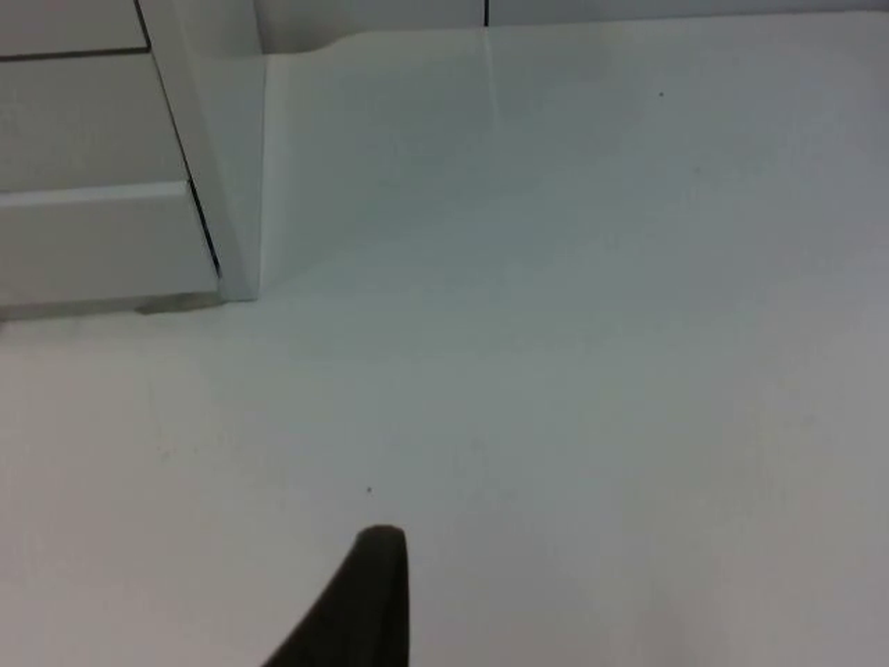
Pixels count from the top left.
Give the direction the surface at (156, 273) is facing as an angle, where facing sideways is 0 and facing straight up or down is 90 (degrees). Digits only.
3
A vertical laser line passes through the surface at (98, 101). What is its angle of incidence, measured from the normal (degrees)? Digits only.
88
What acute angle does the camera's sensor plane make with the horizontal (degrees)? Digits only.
42
